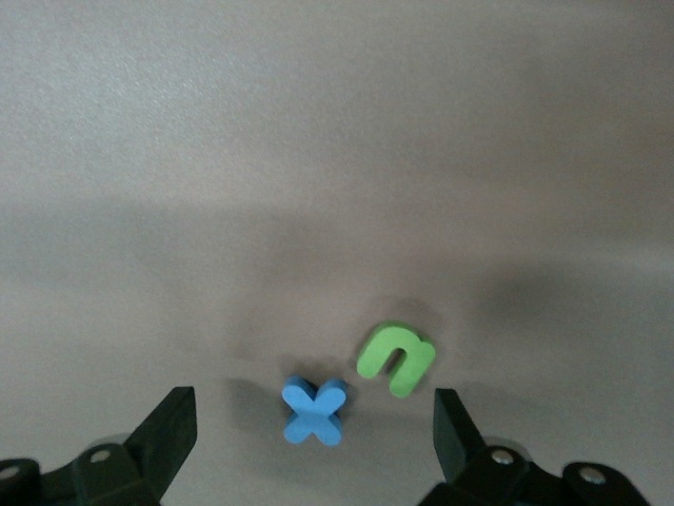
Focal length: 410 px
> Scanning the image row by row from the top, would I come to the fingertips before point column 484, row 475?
Yes.
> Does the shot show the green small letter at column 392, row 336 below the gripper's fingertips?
No.
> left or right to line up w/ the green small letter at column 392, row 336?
Compared with the jaws, the green small letter at column 392, row 336 is off to the right.
